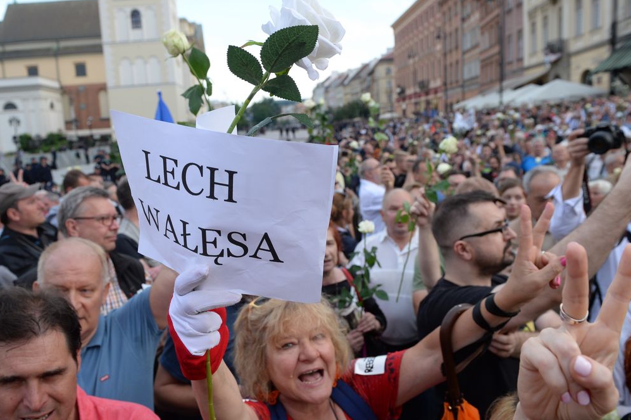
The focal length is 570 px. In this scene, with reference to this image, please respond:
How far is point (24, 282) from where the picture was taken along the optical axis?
3217mm

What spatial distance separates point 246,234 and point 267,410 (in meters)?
1.02

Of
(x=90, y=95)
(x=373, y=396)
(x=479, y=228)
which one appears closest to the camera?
(x=373, y=396)

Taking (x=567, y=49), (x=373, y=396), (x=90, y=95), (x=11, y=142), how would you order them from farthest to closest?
1. (x=90, y=95)
2. (x=11, y=142)
3. (x=567, y=49)
4. (x=373, y=396)

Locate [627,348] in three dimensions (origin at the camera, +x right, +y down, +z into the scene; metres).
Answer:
(1.21, 0.54, 2.26)

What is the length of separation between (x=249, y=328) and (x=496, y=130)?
14.1 meters

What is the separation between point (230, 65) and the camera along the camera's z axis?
1326mm

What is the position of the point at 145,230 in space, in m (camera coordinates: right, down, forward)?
(-0.46, 0.06, 1.52)

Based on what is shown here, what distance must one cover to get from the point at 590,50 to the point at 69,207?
114ft

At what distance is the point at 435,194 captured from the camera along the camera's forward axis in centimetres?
347

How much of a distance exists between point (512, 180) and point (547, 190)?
1.69ft

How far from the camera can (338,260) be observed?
407 cm

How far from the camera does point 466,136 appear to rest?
61.6 feet

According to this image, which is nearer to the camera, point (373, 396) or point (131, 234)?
point (373, 396)

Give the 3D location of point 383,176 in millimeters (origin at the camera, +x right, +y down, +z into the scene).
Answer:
(651, -322, 5534)

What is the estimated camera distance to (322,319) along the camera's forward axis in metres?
2.23

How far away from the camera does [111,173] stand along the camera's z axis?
1197 centimetres

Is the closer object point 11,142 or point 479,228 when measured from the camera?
point 479,228

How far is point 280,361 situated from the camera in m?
2.11

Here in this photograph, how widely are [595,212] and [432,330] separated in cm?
88

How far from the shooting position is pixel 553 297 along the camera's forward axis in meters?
2.40

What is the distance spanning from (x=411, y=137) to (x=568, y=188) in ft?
49.4
